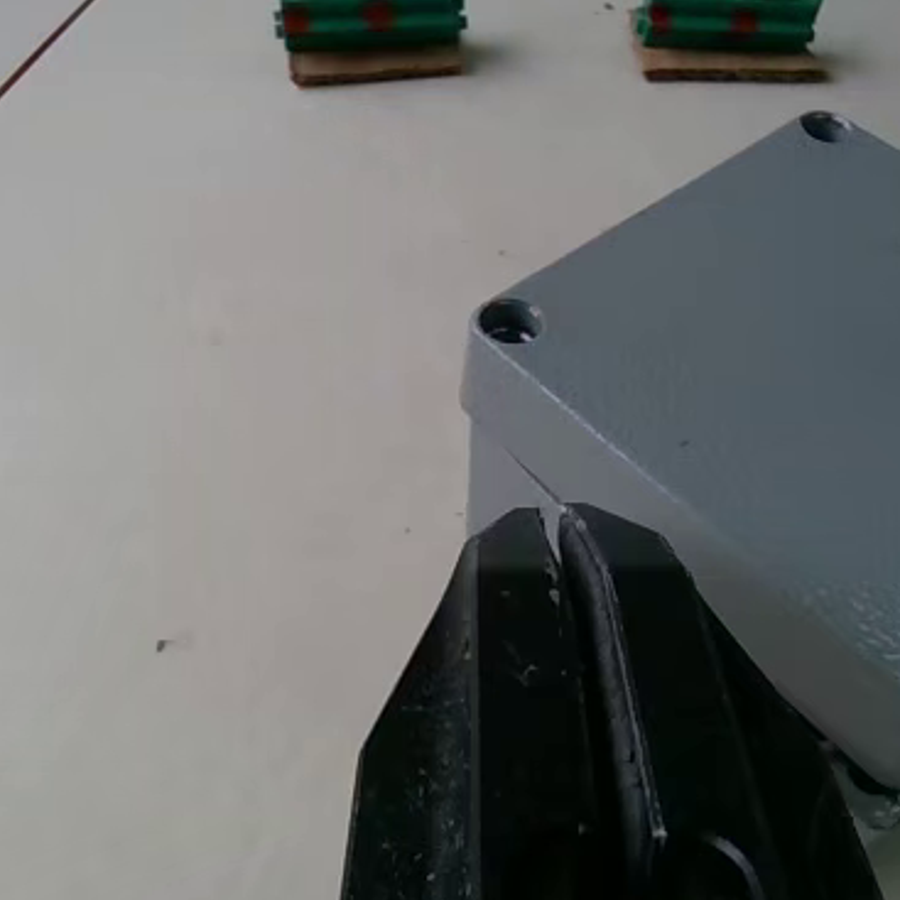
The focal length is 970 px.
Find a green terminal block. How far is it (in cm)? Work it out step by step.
Position in the image: (403, 11)
Edge pixels: (280, 0), (462, 0)
Size in the image = 462 - 280 = 182 px
Actual size ≈ 4.5 cm
Distance = focal length × actual size / size in the image = 970 × 4.5 / 182 = 24.0 cm
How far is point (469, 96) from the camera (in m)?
0.241
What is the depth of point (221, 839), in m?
0.133
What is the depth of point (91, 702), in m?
0.144
